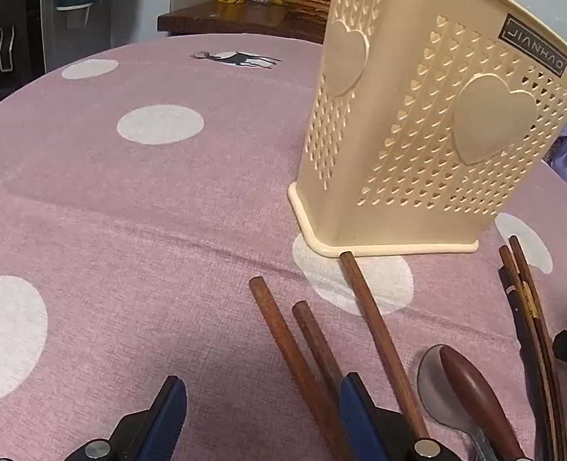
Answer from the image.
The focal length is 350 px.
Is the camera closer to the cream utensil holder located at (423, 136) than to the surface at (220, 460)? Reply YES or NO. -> NO
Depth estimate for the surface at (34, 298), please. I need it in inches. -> Maybe 5 in.
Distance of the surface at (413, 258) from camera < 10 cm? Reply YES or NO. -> NO
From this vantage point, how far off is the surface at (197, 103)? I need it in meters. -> Depth: 0.30 m.
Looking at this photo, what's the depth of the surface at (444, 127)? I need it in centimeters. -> About 14 cm.
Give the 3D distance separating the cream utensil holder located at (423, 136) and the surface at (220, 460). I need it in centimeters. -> I get 16 cm.
